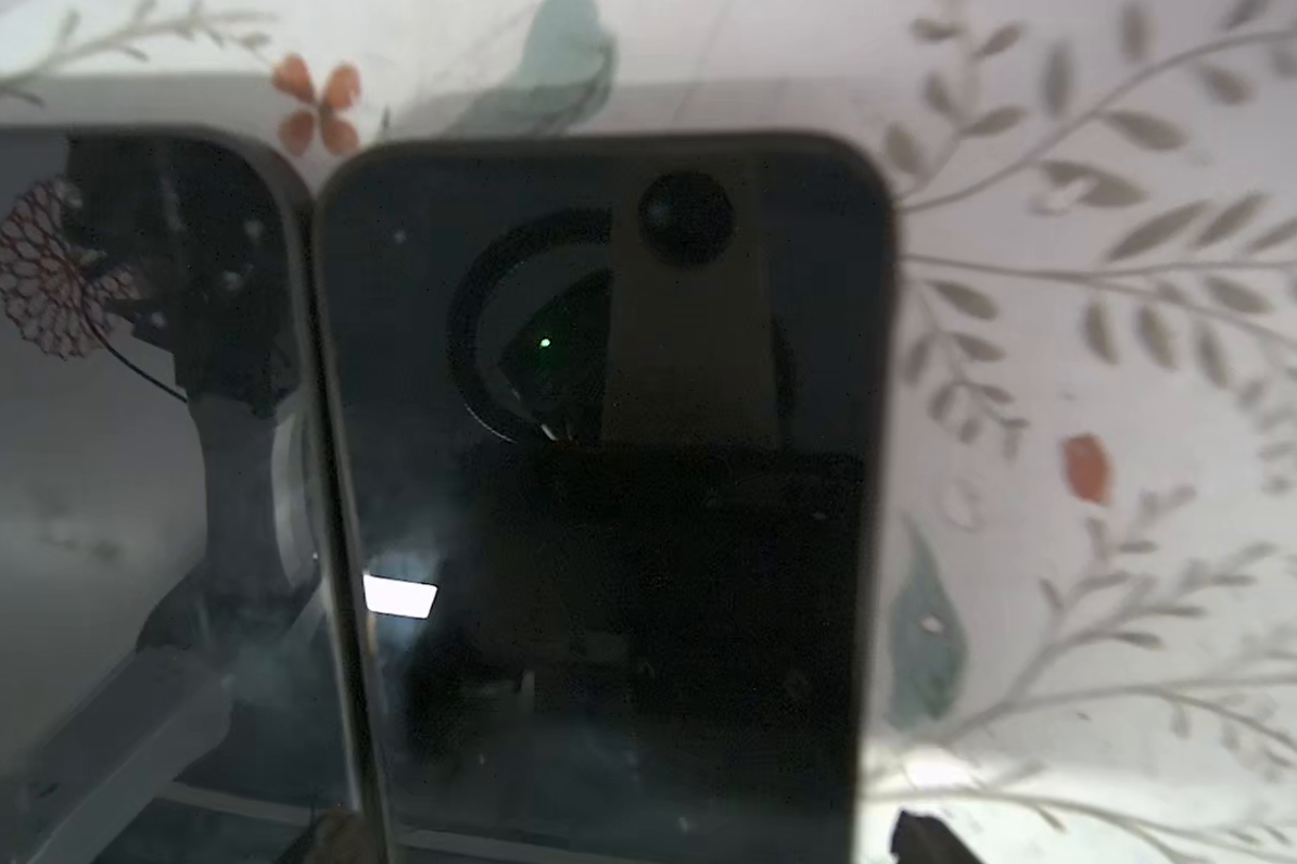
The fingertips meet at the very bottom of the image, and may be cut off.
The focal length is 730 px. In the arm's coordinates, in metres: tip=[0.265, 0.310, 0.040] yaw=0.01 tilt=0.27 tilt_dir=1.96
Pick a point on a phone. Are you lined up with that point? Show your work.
Phone: at (606, 318)
Spot straight below the gripper: (631, 793)
Gap right in the picture ≈ -0.002 m
Gap up in the picture ≈ 0.065 m
Picture right, in the arm's axes = (cos(yaw), sin(yaw)) = (cos(0.01), sin(0.01)) = (1.000, 0.010)
Picture up, in the arm's axes = (-sin(yaw), cos(yaw)) = (-0.010, 1.000)
Move = gap right × picture right + gap up × picture up = -0.002 × (1.000, 0.010) + 0.065 × (-0.010, 1.000) = (-0.003, 0.065) m
Target = tip + move = (0.265, 0.310) + (-0.003, 0.065) = (0.262, 0.375) m
Length of the move = √((-0.003)² + 0.065²) = 0.065 m
Lined up (within 0.02 m)? 0.065 ≥ 0.02, so no
